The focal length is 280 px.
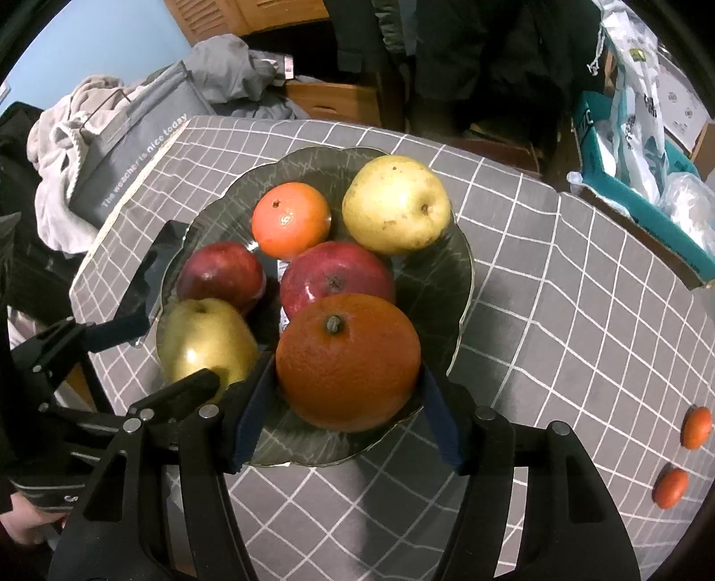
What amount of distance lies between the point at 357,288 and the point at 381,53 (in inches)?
18.96

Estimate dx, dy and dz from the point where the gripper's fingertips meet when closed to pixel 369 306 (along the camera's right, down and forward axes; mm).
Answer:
(8, -30, -22)

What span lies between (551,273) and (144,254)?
0.443 meters

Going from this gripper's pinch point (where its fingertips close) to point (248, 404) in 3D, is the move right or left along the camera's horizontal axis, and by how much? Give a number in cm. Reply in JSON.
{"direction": "left", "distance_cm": 3.2}

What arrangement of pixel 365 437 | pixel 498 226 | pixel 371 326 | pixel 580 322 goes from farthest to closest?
pixel 498 226
pixel 580 322
pixel 365 437
pixel 371 326

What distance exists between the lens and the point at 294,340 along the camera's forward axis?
0.102 m

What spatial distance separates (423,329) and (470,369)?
4.0 cm

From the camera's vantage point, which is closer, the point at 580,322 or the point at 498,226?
the point at 580,322

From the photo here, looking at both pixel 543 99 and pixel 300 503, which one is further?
pixel 543 99

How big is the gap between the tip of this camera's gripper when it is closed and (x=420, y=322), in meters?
0.066

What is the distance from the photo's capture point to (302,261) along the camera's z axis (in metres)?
0.160

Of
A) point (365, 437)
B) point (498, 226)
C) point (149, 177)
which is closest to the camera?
point (365, 437)

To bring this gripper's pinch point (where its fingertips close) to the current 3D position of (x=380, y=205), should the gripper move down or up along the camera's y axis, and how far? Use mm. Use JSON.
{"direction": "up", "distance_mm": 80}

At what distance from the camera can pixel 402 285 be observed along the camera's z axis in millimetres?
194

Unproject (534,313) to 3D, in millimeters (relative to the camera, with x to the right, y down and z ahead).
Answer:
(124, 16, 151)

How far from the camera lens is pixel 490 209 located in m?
0.196

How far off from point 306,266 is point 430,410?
10.3cm

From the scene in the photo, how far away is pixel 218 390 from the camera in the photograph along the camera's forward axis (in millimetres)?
129

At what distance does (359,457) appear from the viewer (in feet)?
0.515

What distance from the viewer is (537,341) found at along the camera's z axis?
146 mm

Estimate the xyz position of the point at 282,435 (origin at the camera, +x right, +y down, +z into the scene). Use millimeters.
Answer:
(-47, 108, 181)

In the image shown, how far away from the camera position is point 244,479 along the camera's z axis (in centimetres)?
16.7

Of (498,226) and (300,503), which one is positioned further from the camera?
(498,226)

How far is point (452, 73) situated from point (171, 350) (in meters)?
0.480

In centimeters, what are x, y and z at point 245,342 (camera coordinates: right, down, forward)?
(-5.8, 3.1, 15.0)

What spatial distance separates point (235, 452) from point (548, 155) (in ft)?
2.258

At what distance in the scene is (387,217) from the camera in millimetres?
138
